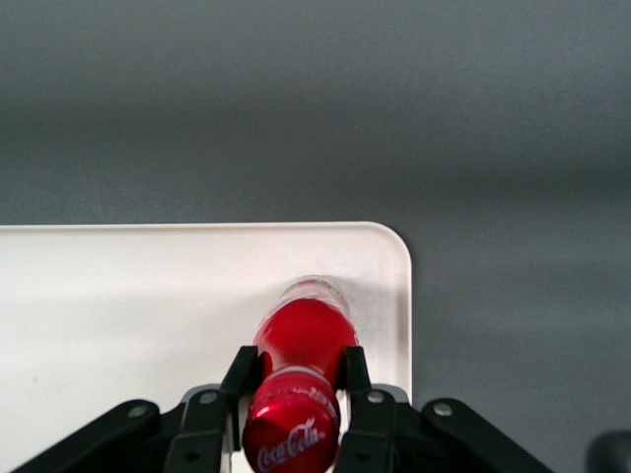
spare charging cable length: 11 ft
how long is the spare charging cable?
11 ft
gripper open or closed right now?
It's closed around the item between its jaws, not fully shut.
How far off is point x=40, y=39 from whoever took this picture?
31.0 cm.
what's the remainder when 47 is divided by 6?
The remainder is 5, since 6 times 7 is 42.
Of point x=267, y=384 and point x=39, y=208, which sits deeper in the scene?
Point x=39, y=208.
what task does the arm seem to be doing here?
picking or placing a drink bottle
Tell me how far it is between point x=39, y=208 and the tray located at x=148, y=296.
11.7 cm.
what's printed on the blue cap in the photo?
The cap is red, not blue, and it says Coca-Cola.
